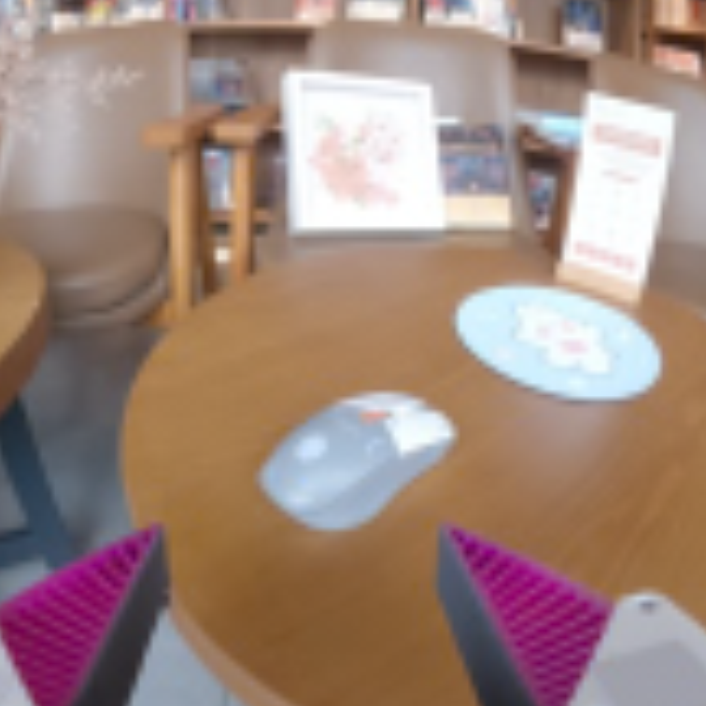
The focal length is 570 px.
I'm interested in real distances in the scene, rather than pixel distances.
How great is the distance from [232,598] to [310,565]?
45mm

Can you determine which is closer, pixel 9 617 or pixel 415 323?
pixel 9 617

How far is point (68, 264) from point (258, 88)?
1.544 m

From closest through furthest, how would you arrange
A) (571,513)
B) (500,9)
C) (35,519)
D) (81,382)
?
(571,513) < (35,519) < (81,382) < (500,9)

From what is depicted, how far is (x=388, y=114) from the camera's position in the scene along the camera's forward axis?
983mm

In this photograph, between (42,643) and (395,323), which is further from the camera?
(395,323)

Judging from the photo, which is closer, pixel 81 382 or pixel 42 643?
pixel 42 643

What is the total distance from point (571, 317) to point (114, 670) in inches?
20.82

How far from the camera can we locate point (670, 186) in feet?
3.736

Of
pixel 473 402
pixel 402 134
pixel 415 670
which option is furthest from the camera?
pixel 402 134

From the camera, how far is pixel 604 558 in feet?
0.945

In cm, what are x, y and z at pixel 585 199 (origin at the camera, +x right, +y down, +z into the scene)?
(26.3, -16.8, 59.0)

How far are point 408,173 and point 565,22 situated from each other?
1425 millimetres

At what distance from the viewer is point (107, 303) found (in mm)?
822

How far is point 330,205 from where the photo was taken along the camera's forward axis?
0.951 meters

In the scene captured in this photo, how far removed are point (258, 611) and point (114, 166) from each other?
108.6 cm

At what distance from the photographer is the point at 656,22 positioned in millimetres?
2973

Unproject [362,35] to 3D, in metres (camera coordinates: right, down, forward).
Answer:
(0.031, -0.666, 1.078)

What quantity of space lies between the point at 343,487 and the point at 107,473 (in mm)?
915

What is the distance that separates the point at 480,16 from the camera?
5.650ft

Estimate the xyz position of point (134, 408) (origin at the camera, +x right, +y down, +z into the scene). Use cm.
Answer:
(-15.2, 4.0, 38.0)

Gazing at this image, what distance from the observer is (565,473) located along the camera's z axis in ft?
1.153

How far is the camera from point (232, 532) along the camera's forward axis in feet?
0.966
